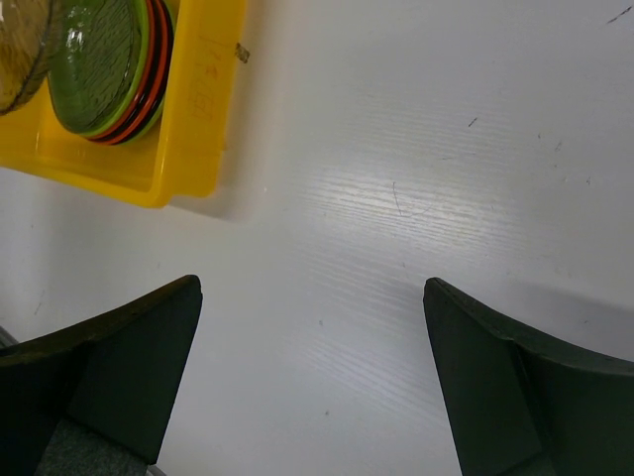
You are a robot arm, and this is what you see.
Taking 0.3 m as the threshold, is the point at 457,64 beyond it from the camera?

No

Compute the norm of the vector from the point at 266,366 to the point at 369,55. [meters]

0.234 m

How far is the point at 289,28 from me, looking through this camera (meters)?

0.293 m

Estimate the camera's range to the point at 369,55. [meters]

0.257 m

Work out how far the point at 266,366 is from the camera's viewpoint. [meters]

0.294 m

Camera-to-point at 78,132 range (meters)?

0.353 m

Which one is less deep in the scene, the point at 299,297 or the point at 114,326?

The point at 114,326

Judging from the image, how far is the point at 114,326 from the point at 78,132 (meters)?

0.336 m

